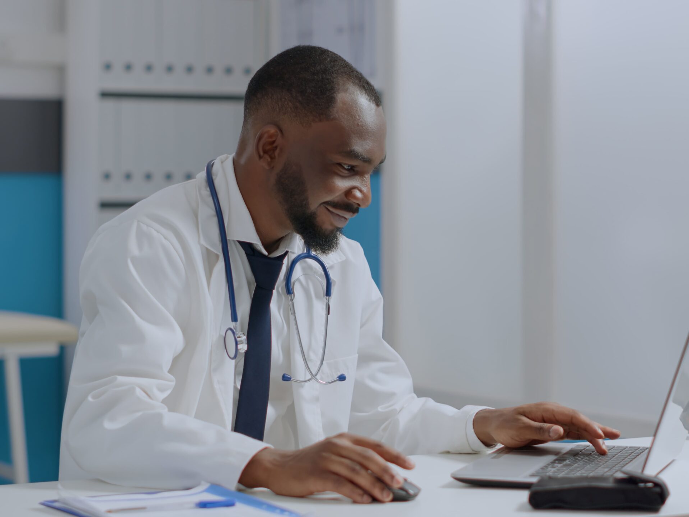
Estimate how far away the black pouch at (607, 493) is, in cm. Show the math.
Edge pixels: (530, 488), (669, 491)
Actual size across the line of sight ≈ 18.9 cm
Apparent size = √((669 − 530)² + (491 − 488)²) = 139 px
Focal length ≈ 1980 px
Depth = focal length × actual size / apparent size = 1980 × 18.9 / 139 = 269.2 cm
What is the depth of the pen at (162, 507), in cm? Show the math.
Edge pixels: (105, 512), (236, 502)
Actual size across the line of sight ≈ 17.7 cm
Apparent size = √((236 − 105)² + (512 − 502)²) = 131 px
Depth = focal length × actual size / apparent size = 1980 × 17.7 / 131 = 267.5 cm
